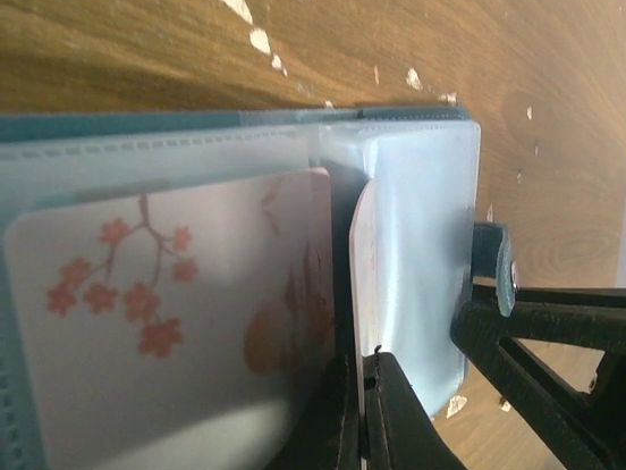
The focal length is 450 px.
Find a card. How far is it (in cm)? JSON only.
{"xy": [175, 310], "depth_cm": 7.3}
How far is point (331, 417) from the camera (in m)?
0.067
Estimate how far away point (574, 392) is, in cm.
16.7
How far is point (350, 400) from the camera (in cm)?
8.0
